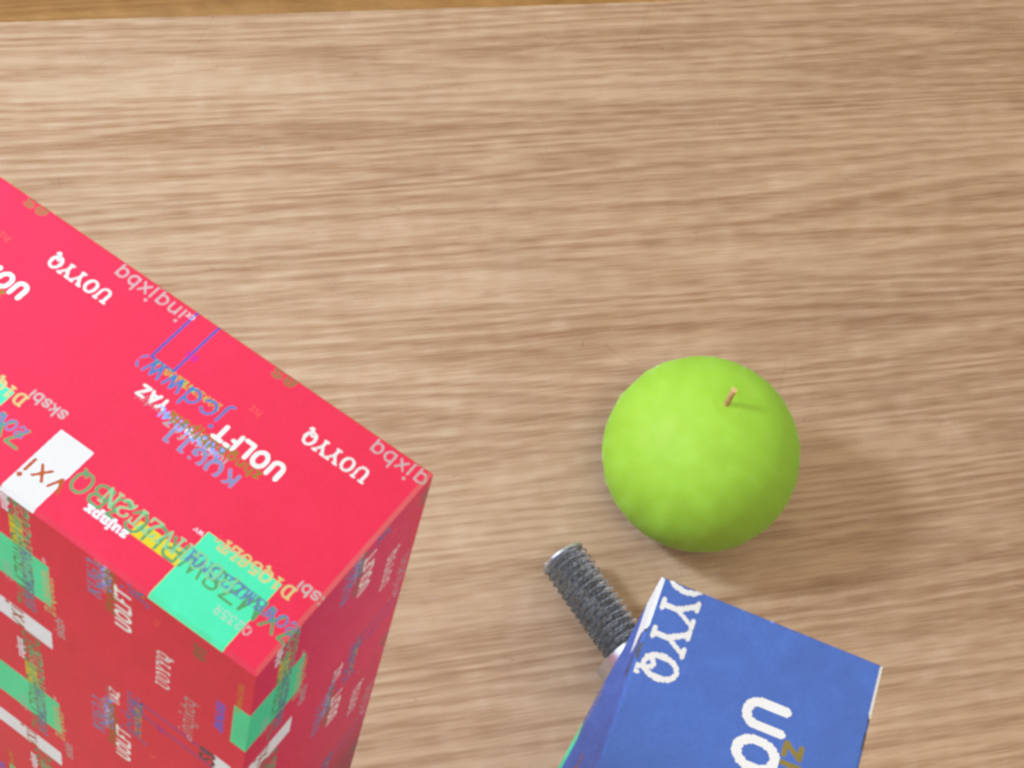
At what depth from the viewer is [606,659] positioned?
662 mm

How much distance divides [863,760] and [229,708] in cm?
42.0

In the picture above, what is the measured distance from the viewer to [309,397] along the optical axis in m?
0.339

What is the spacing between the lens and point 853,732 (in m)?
0.428

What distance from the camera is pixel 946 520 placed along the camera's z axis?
758 millimetres

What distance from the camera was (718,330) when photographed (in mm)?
795

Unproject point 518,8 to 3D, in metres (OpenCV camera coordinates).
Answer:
(0.003, -0.196, 0.892)

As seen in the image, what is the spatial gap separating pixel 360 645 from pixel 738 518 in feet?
1.077

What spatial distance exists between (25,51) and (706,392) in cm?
37.4

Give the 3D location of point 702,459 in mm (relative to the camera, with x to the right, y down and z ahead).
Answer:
(75, 30, 667)

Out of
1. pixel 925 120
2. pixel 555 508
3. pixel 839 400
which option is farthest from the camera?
pixel 925 120

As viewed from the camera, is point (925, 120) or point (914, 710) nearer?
point (914, 710)

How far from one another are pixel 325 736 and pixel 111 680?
66mm

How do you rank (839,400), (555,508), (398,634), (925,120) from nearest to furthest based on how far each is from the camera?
(398,634)
(555,508)
(839,400)
(925,120)

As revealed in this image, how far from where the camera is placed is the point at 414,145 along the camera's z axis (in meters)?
0.824

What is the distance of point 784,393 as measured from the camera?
78.1 cm

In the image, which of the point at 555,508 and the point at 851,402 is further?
the point at 851,402

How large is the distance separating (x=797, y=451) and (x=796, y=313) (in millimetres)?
133

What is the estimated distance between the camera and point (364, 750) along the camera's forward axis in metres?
0.647

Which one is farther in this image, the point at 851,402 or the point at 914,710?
the point at 851,402

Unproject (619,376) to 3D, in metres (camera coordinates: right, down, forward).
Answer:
(0.048, -0.003, 0.769)

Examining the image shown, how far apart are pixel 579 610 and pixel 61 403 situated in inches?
14.91

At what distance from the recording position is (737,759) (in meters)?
0.418
